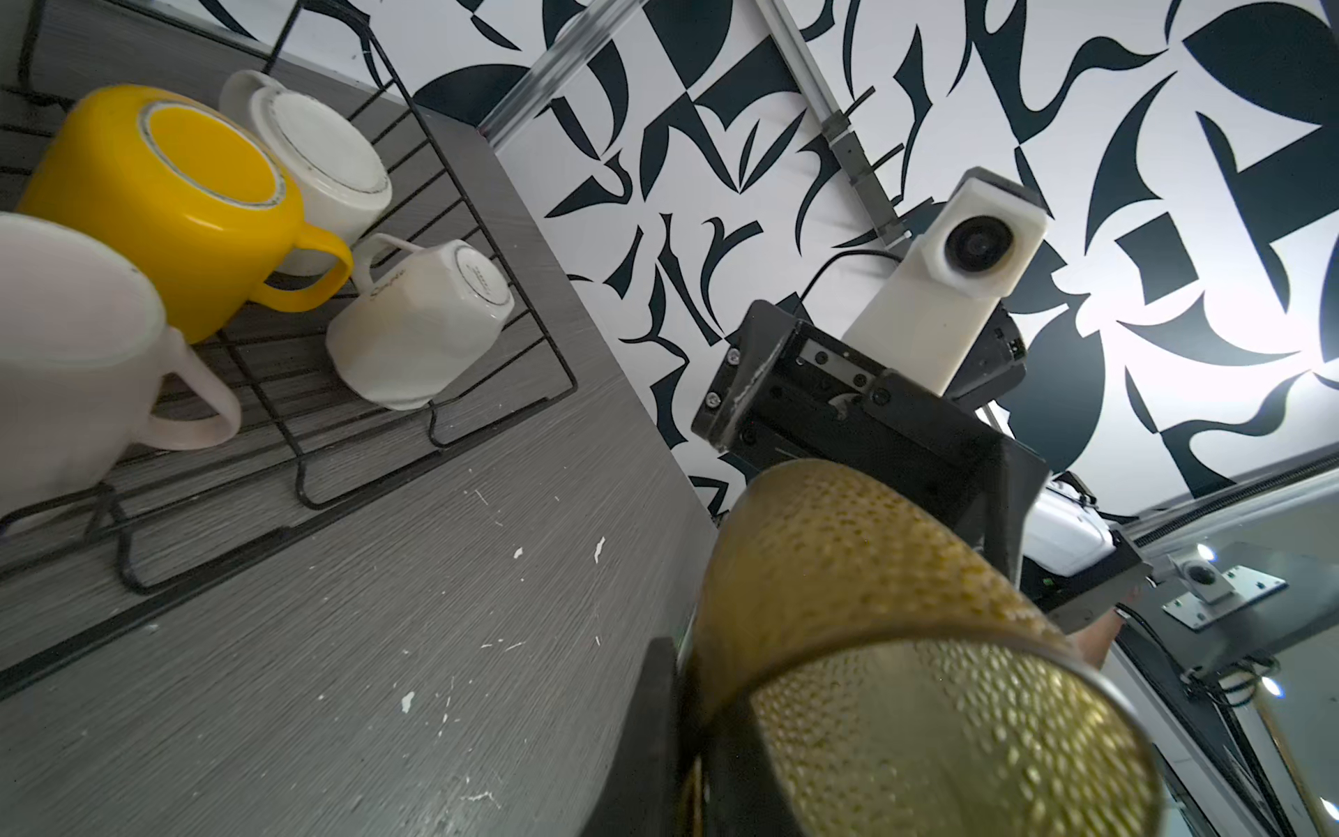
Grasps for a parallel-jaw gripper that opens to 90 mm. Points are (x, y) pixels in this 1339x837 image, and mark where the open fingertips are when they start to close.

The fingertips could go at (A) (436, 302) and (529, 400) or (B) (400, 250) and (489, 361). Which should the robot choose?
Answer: B

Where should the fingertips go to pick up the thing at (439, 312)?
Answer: [[393, 251], [495, 357]]

